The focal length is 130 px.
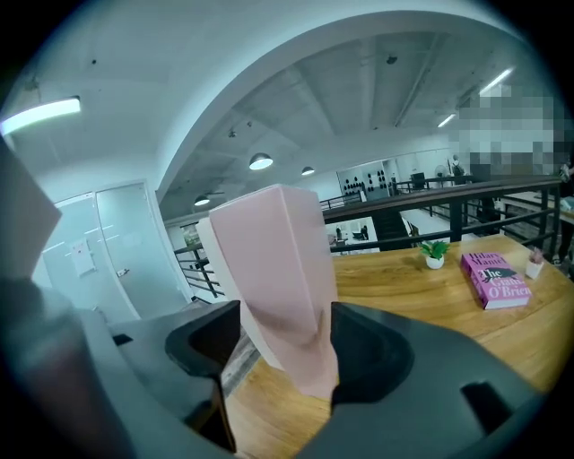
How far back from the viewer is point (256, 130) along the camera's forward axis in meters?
3.162

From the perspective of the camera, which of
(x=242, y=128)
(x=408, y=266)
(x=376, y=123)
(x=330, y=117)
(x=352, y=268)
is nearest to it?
(x=408, y=266)

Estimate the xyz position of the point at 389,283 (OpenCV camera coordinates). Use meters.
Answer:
(0.328, 0.155, 0.355)

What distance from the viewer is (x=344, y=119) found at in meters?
3.562

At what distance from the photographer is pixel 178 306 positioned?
6.143ft

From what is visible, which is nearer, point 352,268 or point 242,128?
point 352,268

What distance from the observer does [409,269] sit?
370 mm

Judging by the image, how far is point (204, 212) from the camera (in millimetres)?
5032

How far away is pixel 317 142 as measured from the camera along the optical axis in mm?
4937

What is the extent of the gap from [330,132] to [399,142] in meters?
2.867

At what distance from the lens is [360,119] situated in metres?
3.602

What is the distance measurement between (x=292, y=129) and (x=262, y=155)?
7.403 feet

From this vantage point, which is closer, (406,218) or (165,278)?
(165,278)

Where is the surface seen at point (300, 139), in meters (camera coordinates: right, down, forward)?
(0.550, -3.552, 4.409)

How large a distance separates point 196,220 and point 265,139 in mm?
4214

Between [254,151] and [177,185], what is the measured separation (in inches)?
121.75

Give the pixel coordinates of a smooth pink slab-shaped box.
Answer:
(270, 270)

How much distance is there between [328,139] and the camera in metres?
4.965
